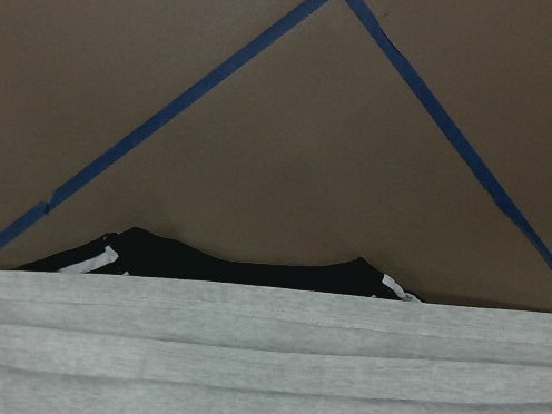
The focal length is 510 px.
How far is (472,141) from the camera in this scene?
0.343 metres

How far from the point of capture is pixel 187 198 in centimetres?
37.0

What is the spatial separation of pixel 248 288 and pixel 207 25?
19.0 centimetres

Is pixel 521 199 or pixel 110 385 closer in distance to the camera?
pixel 521 199

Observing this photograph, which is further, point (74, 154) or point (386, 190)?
point (74, 154)

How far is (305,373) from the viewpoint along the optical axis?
35.2 cm

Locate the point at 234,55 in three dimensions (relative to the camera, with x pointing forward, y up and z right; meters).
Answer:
(0.371, 0.108, -0.029)

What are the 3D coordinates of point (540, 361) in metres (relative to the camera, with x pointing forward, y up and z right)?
(0.331, -0.103, 0.176)

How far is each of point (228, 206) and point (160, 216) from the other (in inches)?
1.95

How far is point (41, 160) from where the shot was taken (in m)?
0.386

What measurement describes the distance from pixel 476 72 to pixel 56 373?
363 mm

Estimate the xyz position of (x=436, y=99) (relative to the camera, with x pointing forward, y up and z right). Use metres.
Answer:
(0.348, 0.073, 0.110)

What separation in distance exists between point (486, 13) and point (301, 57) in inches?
5.11

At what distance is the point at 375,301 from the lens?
346 mm

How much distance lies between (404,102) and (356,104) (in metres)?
0.033

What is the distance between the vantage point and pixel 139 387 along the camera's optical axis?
0.364m

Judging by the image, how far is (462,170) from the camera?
1.127 feet

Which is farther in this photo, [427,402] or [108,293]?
[108,293]

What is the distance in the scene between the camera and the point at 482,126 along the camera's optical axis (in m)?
0.343

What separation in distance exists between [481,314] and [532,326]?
0.112 ft

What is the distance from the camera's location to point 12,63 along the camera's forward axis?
1.291ft
